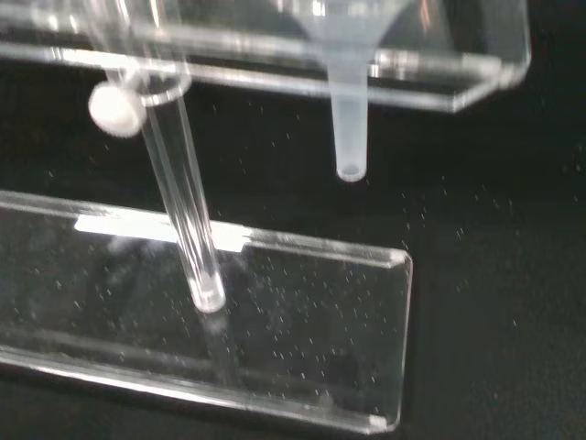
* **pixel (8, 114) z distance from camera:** 38.3 cm
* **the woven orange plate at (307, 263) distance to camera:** Can't see any woven orange plate
